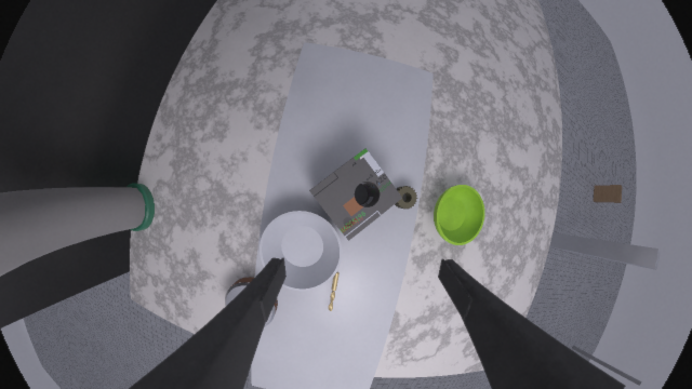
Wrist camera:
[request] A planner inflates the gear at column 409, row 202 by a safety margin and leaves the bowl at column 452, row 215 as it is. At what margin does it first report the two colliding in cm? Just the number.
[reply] 3.3
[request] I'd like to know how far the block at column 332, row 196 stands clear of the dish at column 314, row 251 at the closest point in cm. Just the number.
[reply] 0.6
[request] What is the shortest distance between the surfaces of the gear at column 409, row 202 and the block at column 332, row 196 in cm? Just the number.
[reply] 0.9
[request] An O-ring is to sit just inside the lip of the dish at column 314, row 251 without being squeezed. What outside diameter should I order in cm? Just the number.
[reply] 11.1
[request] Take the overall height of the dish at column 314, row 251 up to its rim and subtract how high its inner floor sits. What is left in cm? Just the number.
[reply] 3.8
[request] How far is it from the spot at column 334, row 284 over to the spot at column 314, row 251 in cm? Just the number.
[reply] 6.4
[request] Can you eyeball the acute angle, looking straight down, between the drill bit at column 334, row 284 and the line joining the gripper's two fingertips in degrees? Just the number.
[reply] 81
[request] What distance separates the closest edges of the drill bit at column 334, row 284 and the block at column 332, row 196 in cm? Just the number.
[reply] 6.7
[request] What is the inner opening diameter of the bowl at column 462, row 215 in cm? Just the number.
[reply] 9.2
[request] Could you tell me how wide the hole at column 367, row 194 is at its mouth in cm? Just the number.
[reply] 3.2
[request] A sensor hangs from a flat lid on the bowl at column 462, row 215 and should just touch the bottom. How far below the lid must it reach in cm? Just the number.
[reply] 3.2
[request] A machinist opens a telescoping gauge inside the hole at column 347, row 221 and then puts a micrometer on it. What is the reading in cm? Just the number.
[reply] 1.1
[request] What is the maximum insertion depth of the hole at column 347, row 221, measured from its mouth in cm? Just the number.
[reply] 0.4
